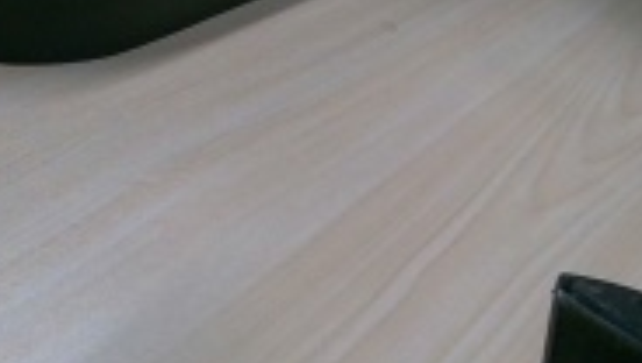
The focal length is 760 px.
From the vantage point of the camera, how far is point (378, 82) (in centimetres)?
25.6

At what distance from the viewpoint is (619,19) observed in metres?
0.361

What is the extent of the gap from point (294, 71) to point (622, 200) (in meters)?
0.119

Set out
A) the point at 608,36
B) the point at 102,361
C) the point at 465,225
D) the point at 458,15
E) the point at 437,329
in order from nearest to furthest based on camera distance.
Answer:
the point at 102,361 < the point at 437,329 < the point at 465,225 < the point at 458,15 < the point at 608,36

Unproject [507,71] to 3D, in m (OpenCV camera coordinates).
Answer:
(0.065, -0.038, 0.294)

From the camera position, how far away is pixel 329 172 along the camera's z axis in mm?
219

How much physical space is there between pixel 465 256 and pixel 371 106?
57mm

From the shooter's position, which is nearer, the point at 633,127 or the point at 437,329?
the point at 437,329

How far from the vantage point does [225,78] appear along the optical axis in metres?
0.225

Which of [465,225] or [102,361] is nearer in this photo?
[102,361]

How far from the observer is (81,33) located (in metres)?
0.196

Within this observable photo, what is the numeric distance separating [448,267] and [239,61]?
86 millimetres

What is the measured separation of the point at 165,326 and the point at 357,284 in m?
0.055

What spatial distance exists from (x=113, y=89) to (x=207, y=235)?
0.167ft

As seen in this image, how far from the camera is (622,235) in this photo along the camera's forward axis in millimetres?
260

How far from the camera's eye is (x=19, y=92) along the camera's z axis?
187 mm

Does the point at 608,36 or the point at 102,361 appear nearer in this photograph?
the point at 102,361

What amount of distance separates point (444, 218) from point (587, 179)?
69mm

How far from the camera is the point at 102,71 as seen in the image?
20.5 centimetres

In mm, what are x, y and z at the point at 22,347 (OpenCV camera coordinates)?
(-61, 34, 145)

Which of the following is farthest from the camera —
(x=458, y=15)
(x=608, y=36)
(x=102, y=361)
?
(x=608, y=36)

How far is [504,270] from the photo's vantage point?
22.5cm

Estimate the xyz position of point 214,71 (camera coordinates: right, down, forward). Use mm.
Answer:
(-32, -32, 225)
